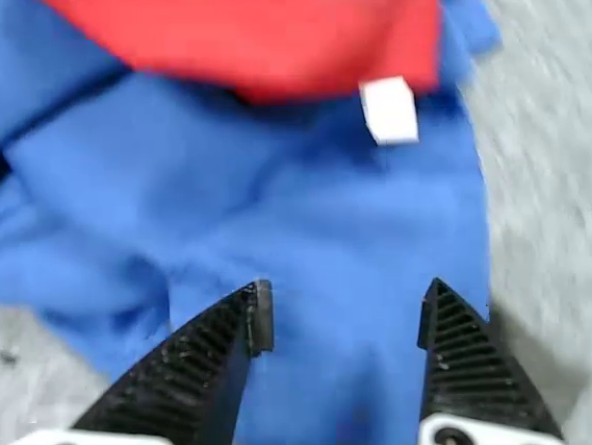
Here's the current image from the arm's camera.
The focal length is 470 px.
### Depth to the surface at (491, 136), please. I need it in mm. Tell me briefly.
Along the camera's viewing axis, the surface at (491, 136) is 194 mm out.

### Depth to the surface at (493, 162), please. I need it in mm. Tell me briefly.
Along the camera's viewing axis, the surface at (493, 162) is 193 mm out.

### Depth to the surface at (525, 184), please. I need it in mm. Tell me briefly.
Along the camera's viewing axis, the surface at (525, 184) is 194 mm out.

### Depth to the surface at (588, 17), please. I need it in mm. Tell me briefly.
Along the camera's viewing axis, the surface at (588, 17) is 209 mm out.

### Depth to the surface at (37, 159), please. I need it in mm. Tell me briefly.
Along the camera's viewing axis, the surface at (37, 159) is 124 mm out.

